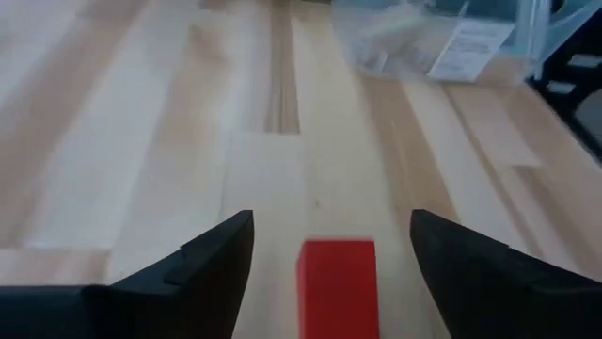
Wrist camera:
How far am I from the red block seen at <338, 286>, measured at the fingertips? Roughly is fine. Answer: About 1 in from the red block seen at <338, 286>.
